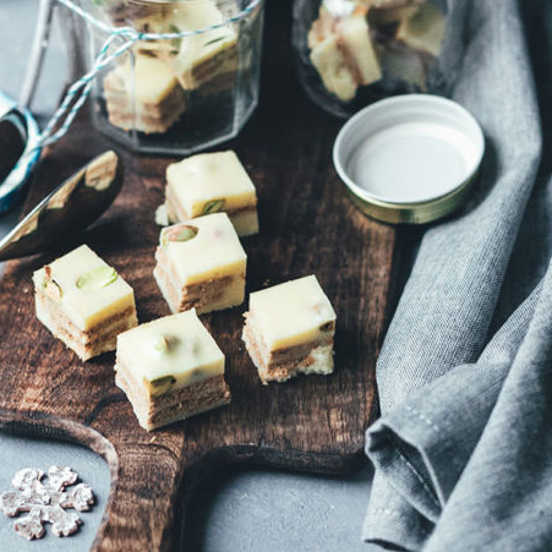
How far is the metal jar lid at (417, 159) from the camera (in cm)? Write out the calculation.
Endpoints: (332, 157), (484, 157)
True size ≈ 6.1 cm
Apparent size = 484 − 332 = 152 px
Focal length ≈ 1850 px
Depth = focal length × true size / apparent size = 1850 × 6.1 / 152 = 74.2 cm
